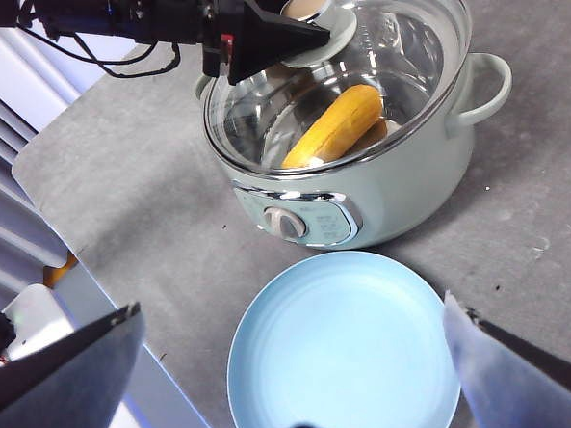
**In this wrist-cam shot, is the corn at (337, 126) right of the fingers?**
Yes

**How far in front of the tool tip does the corn at (337, 126) sit along the gripper's axis, ignoring sideways offset? Tell me briefly.**
That'd be 314 millimetres.

**wrist cam says up or down from the tool axis for the corn at (337, 126)? Tell me briefly.**
Shift up, then it points at the corn at (337, 126).

